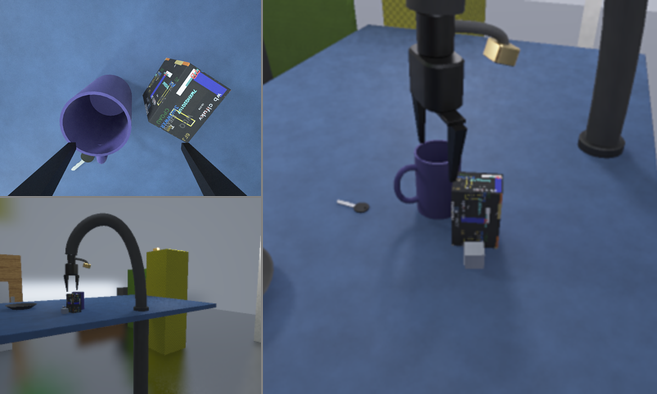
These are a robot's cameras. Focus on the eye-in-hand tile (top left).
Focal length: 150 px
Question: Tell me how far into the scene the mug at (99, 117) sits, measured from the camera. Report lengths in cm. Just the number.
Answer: 24.0

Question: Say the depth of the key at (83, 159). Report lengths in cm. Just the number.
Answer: 28.6

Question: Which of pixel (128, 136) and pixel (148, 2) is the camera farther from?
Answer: pixel (148, 2)

